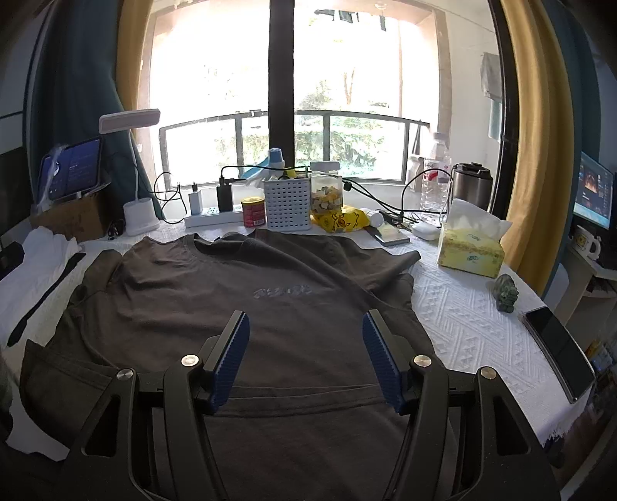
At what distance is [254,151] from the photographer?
6.272 feet

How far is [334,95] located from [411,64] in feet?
3.055

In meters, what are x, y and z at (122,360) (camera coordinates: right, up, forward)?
(-0.213, -0.126, 0.194)

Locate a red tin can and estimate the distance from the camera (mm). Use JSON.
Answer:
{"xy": [253, 212], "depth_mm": 523}

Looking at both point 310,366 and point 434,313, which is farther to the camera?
point 434,313

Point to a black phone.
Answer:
[559,350]

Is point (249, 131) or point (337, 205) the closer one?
point (337, 205)

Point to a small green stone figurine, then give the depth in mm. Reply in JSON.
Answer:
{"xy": [506, 292], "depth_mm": 238}

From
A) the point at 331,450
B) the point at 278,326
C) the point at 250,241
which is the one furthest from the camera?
the point at 250,241

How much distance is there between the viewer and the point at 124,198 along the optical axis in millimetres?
526

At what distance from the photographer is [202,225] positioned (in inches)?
21.86

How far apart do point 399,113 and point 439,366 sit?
2.456m

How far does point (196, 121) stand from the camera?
1.696 m

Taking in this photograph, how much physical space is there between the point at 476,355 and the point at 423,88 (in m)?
2.409

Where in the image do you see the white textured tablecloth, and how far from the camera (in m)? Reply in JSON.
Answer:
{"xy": [474, 315], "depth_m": 0.249}

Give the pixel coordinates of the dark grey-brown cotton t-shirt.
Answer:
(239, 304)

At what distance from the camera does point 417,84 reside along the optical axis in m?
1.691

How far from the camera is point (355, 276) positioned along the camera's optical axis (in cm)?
33.5

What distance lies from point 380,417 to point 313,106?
7.078ft

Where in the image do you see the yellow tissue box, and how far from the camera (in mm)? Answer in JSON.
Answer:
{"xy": [470, 250], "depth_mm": 315}

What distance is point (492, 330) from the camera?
8.68 inches

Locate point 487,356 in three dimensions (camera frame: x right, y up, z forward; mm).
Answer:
(204, -117, 190)

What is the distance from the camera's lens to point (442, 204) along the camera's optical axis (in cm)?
50.0
